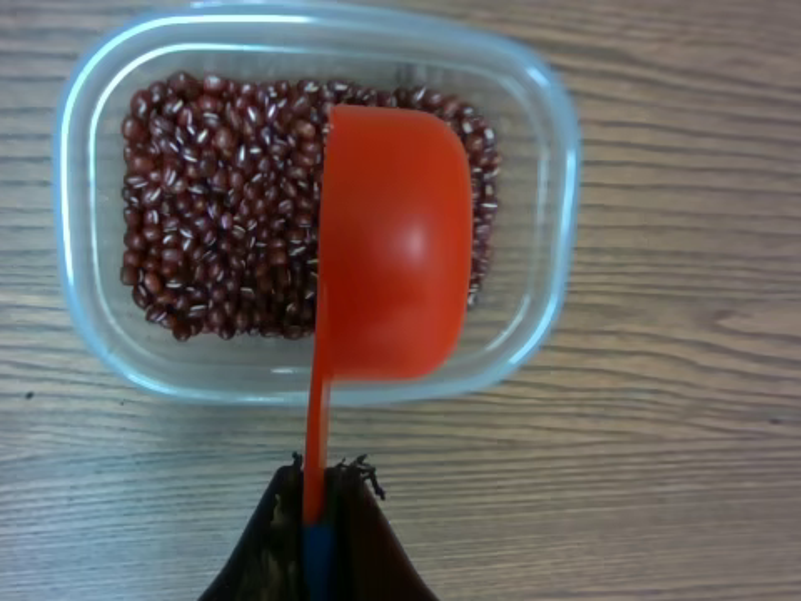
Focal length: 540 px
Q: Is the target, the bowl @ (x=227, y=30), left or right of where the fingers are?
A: Left.
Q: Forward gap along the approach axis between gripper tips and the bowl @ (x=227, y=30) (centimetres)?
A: 9.6 centimetres.
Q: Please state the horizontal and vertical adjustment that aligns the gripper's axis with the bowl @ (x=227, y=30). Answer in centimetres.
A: Left: 3.0 centimetres, up: 7.6 centimetres.
